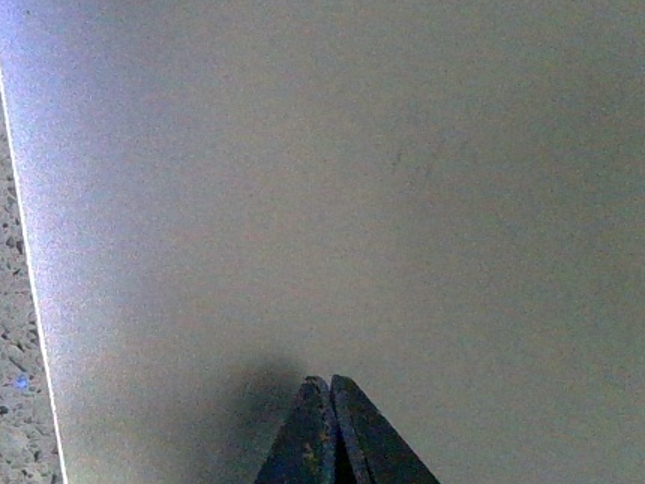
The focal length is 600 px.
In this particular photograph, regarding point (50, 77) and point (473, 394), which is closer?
point (50, 77)

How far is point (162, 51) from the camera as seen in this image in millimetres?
97

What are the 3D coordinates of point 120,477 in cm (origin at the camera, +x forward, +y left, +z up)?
(10.1, 3.6, -4.2)

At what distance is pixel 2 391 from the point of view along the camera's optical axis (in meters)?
0.11

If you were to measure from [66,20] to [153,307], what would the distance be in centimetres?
5.0

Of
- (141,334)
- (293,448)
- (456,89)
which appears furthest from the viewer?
(456,89)

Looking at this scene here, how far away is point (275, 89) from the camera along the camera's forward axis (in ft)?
0.34

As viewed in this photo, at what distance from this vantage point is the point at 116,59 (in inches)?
3.78

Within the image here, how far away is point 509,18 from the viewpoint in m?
0.13

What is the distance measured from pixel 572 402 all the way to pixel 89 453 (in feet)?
0.32

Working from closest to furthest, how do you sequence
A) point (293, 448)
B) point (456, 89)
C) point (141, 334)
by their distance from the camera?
point (293, 448)
point (141, 334)
point (456, 89)

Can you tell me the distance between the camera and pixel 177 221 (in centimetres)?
9.9

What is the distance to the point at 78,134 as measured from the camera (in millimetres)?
96

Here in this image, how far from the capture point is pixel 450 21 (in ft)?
0.39

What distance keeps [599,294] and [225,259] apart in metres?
0.09

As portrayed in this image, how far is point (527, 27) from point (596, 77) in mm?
20

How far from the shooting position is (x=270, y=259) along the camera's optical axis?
0.10 metres

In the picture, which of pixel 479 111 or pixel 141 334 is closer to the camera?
pixel 141 334

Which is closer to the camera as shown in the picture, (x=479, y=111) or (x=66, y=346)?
(x=66, y=346)

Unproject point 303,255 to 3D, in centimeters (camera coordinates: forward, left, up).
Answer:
(10.4, 0.3, -0.2)

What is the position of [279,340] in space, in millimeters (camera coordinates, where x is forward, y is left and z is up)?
(101, 7, -17)

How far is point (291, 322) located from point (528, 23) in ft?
0.26

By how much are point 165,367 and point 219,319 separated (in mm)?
12
